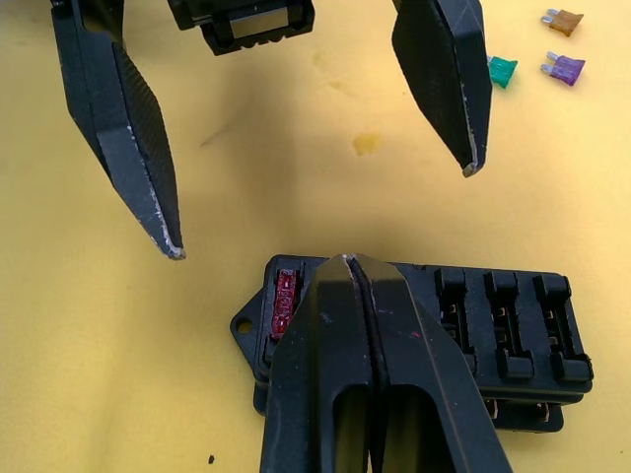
Camera-to-surface at (546, 281) range?
116 millimeters

Camera distance of the surface at (512, 85)?
183 millimeters

Which is the more faraway one, the surface at (205, 260) or the surface at (450, 125)?
The surface at (205, 260)

depth of the surface at (520, 349)
110 millimeters

What distance separates the surface at (390, 249) from the camera?
142 millimeters

Please verify whether the lens is less than 300 millimeters from the surface at (544, 40).
Yes

